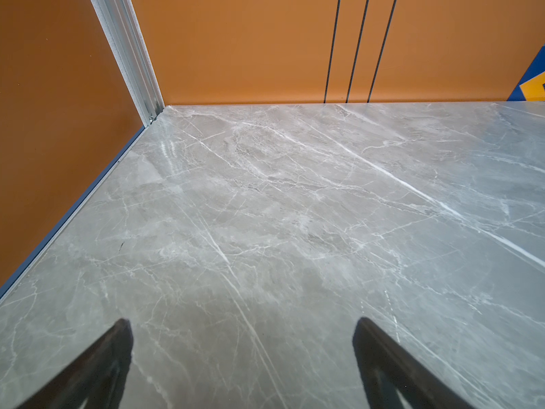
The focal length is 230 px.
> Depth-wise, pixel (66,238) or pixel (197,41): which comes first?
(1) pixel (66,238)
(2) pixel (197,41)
1
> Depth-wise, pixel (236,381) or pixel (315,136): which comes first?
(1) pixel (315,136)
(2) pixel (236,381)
2
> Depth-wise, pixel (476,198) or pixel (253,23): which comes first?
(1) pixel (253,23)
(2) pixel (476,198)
2
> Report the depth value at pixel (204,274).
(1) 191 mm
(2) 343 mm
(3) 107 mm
1
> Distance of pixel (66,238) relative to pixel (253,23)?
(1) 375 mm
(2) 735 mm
1
